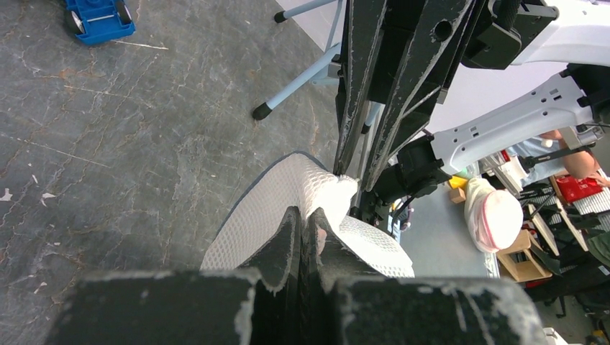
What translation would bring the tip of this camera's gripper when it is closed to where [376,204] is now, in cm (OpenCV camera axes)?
(12.6, 3.9, 43.0)

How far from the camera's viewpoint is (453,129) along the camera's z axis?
0.494m

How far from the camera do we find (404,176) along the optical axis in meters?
0.540

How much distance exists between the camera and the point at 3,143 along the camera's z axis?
0.255m

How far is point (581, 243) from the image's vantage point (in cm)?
273.0

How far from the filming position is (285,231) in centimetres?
10.8

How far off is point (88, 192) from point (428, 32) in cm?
30.3

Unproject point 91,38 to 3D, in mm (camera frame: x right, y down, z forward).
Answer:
(-227, -140, 319)

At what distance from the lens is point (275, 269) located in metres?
0.078

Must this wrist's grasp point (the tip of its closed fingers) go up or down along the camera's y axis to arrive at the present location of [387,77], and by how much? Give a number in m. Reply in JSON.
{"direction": "up", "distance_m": 0.076}

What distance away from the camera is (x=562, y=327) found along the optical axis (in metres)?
3.784

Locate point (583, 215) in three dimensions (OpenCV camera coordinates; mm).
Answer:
(2422, 377, 2726)

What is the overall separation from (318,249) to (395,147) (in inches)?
4.06

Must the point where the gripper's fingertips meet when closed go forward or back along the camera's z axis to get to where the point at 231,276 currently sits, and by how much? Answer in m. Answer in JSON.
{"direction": "back", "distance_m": 0.116}

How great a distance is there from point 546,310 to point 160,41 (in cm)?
483.8

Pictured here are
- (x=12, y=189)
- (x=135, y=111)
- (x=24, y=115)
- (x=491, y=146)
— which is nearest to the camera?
(x=12, y=189)

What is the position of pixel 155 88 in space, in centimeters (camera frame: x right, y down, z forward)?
(-18.7, -10.2, 37.4)

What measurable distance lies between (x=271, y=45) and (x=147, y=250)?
0.434 meters

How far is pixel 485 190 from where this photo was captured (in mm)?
860

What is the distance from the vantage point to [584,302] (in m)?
3.794

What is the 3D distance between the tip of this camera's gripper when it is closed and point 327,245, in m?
0.055

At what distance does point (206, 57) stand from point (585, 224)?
3.533 m

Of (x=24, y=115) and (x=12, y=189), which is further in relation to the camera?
(x=24, y=115)

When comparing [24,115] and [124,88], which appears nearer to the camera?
[24,115]

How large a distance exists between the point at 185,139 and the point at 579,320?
5.919m

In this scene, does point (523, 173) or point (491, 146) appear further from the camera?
point (523, 173)

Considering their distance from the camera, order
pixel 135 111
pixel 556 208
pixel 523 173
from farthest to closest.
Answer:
1. pixel 556 208
2. pixel 523 173
3. pixel 135 111
